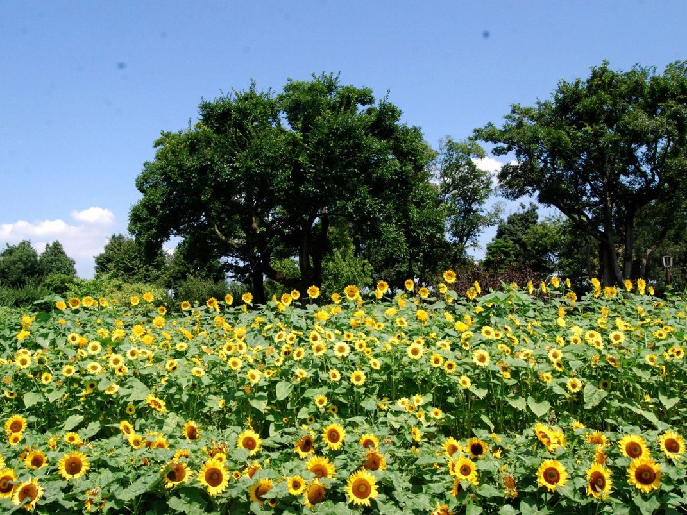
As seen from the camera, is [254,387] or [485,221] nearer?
[254,387]

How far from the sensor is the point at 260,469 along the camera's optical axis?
2.19 metres

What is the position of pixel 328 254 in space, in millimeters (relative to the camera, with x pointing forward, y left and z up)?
(23101, 658, 111)

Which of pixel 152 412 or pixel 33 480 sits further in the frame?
pixel 152 412

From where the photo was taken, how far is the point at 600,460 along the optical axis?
2.26m

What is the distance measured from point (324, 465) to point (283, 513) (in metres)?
0.24

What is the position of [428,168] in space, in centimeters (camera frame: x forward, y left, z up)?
(3170, -492, 515)

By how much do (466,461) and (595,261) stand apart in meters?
35.0

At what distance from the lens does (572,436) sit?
8.61 ft

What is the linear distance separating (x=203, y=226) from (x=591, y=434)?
61.2ft

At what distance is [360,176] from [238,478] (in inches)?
641

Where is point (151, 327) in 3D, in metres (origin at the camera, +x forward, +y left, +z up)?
(4.36, 1.55, -0.56)

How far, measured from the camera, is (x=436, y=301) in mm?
4044

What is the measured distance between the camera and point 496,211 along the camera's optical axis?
33.0 m

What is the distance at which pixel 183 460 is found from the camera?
2.16 metres

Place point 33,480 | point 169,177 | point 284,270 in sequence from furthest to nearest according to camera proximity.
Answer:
point 284,270 → point 169,177 → point 33,480

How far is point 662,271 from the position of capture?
29787mm

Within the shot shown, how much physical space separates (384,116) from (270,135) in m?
4.55

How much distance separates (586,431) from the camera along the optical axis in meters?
2.57

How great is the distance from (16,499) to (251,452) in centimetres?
95

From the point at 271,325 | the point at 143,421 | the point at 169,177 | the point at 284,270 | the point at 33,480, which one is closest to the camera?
the point at 33,480

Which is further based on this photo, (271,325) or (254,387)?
(271,325)

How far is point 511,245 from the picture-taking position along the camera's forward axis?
1413 inches
